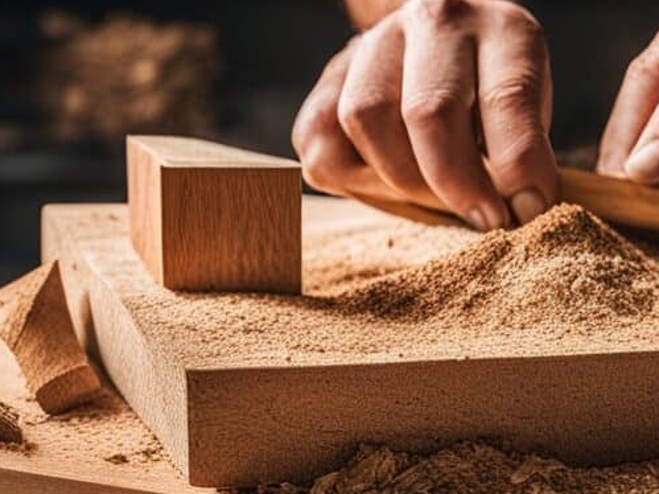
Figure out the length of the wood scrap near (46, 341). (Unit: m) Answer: 0.063 m
